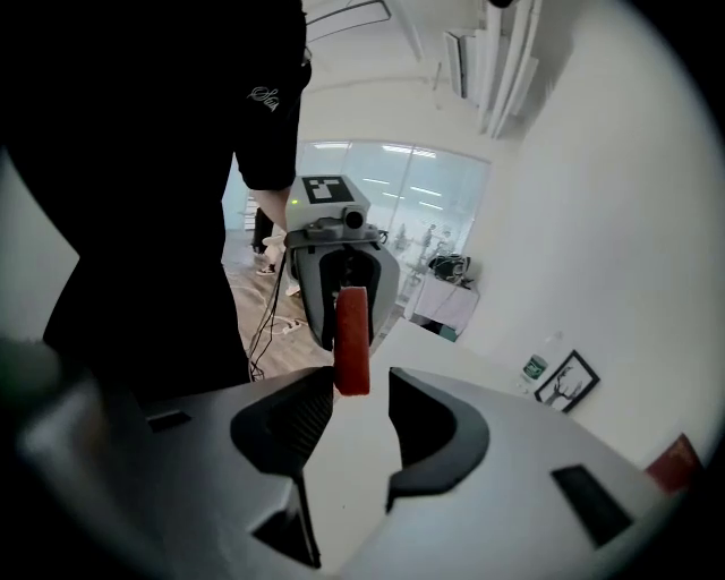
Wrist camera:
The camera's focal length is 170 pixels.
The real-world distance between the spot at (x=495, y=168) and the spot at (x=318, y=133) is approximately 305 cm.
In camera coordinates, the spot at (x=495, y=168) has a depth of 163 cm.
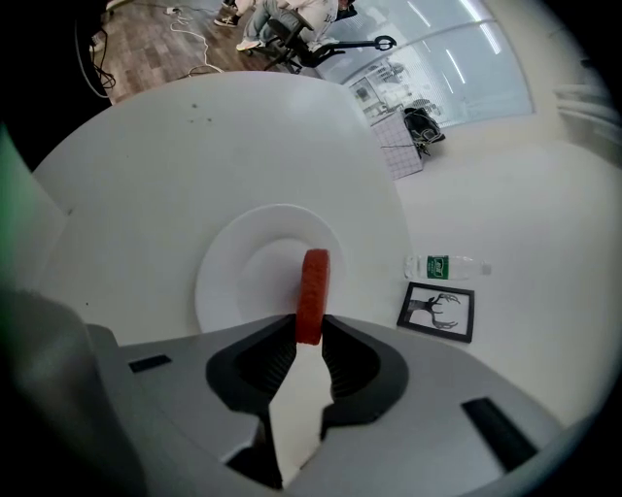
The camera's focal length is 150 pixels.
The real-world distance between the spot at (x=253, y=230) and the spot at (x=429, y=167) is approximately 176 cm.
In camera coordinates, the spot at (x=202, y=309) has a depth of 8 cm.
